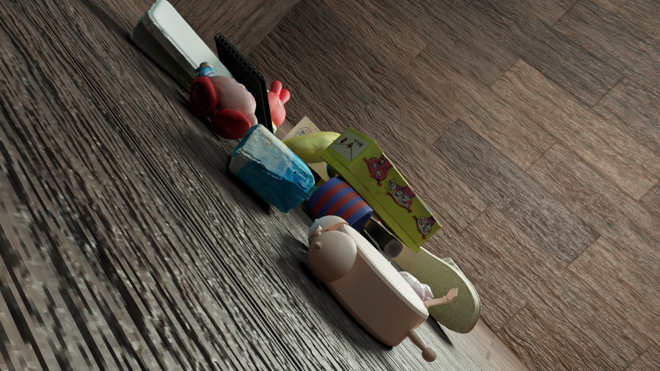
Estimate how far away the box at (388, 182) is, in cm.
82.6
